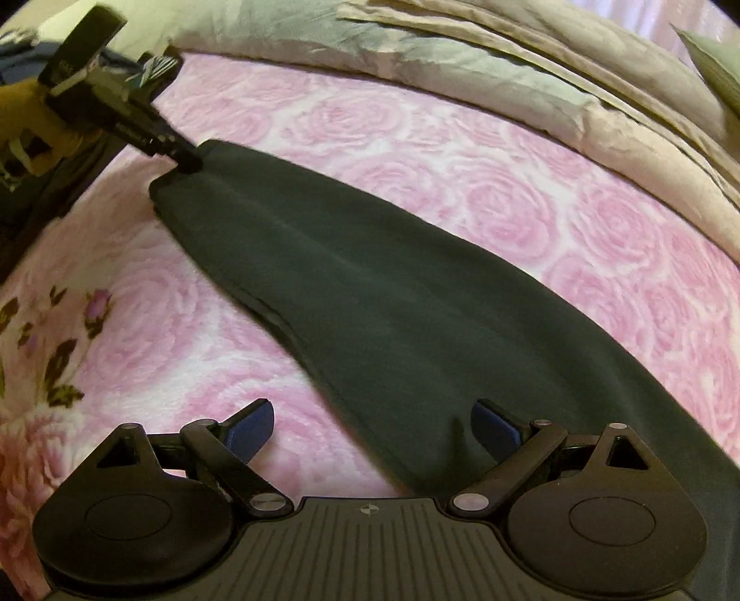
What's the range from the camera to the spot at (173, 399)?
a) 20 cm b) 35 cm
a)
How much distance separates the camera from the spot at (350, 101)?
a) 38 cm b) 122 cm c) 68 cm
a)
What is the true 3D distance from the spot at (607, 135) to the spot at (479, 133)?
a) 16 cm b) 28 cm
a)
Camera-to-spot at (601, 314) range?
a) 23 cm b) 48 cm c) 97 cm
a)
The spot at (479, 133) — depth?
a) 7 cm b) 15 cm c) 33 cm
c)
